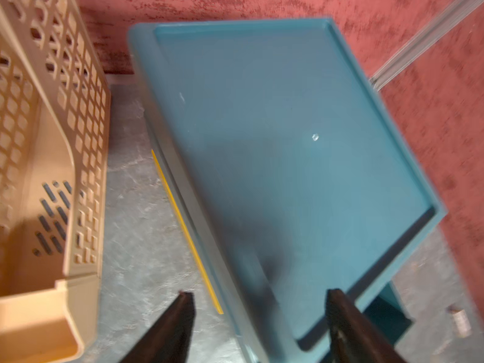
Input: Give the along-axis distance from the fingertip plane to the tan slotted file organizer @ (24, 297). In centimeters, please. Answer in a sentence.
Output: Looking down the gripper's axis, the fingertips are behind the tan slotted file organizer @ (24, 297) by 4.6 cm.
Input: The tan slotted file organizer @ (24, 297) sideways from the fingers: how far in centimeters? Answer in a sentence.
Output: Seen from the wrist camera, the tan slotted file organizer @ (24, 297) is offset from the fingertips by 18.9 cm left.
